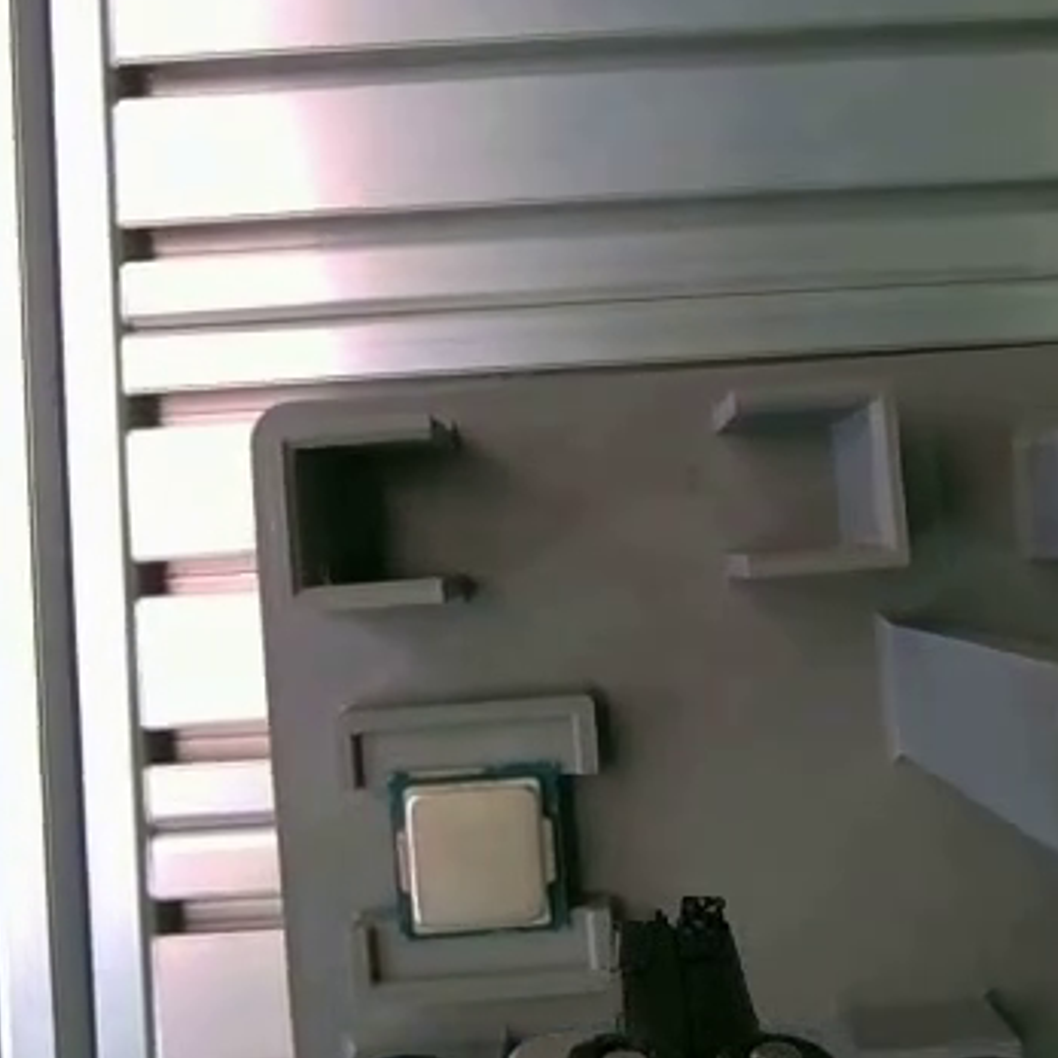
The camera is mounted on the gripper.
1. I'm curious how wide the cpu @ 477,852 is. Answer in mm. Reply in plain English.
The width of the cpu @ 477,852 is 37 mm.
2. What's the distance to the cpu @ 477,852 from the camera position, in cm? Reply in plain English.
Looking through the camera, the cpu @ 477,852 is about 26.4 cm away.
